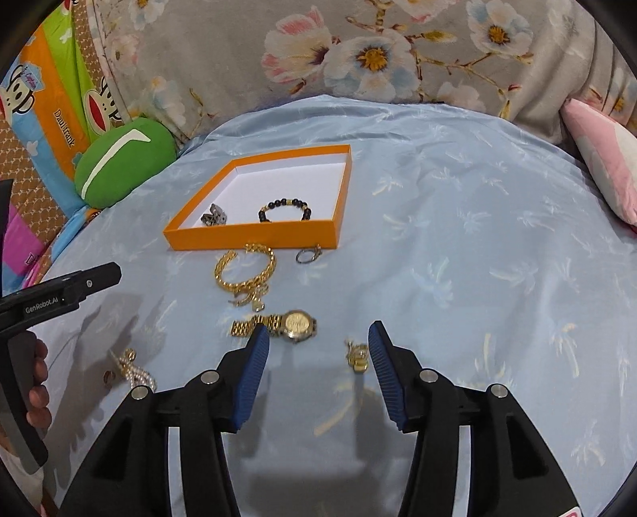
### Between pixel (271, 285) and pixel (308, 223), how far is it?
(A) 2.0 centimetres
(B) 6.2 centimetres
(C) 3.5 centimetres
B

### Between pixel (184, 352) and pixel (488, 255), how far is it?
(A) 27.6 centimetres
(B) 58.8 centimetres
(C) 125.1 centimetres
A

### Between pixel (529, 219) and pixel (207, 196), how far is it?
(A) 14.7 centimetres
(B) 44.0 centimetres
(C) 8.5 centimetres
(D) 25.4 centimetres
B

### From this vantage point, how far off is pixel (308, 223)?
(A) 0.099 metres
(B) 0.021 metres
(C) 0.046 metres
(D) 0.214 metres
D

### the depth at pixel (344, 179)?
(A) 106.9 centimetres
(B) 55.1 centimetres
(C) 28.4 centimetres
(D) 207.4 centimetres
C

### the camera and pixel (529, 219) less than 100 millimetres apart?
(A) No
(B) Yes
A

